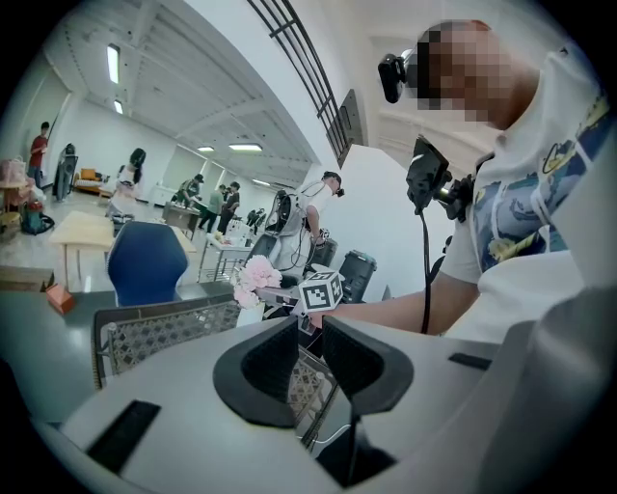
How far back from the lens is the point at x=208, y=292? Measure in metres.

around 1.495m

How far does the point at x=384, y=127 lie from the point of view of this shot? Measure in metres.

around 4.630m

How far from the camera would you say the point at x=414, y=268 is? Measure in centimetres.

around 285.1cm

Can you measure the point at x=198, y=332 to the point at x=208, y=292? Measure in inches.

around 55.9in

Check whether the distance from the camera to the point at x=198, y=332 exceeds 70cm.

no

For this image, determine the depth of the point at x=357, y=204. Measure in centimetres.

around 333.9cm

